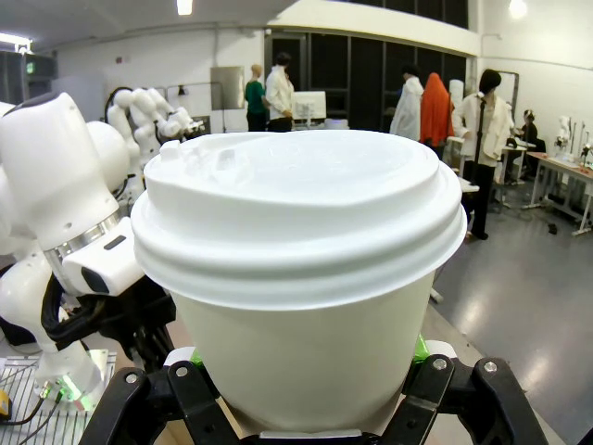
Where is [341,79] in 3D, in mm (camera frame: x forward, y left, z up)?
(6309, -895, 3020)

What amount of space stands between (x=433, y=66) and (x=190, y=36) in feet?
17.439

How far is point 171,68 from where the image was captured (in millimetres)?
5285

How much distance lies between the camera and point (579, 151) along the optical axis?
13.204 ft

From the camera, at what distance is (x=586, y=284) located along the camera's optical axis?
2318 millimetres

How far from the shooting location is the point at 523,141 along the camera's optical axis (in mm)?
4852

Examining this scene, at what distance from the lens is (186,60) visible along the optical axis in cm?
532.3

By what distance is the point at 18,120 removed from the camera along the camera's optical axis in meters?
0.194

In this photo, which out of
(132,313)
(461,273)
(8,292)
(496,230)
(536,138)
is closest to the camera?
(132,313)

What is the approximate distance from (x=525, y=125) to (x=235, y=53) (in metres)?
5.611

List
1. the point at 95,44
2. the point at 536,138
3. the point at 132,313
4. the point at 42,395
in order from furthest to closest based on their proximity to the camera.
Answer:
the point at 536,138 > the point at 95,44 > the point at 42,395 > the point at 132,313

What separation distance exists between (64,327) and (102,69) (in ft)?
20.946

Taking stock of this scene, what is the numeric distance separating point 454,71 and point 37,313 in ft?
28.628

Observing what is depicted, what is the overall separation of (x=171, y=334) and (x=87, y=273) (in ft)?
1.984

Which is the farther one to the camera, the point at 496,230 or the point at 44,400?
the point at 496,230

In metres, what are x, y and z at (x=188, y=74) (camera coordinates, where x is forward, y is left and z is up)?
(5.429, 1.950, 2.783)

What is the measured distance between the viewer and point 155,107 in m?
2.054

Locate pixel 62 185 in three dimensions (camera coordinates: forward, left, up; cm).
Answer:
(22.6, 19.0, 3.5)

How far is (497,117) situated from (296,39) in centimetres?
443.5

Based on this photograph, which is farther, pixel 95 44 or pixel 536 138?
pixel 536 138

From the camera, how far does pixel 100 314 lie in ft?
0.807

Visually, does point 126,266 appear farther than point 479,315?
No

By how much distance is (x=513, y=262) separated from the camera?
2.770 meters
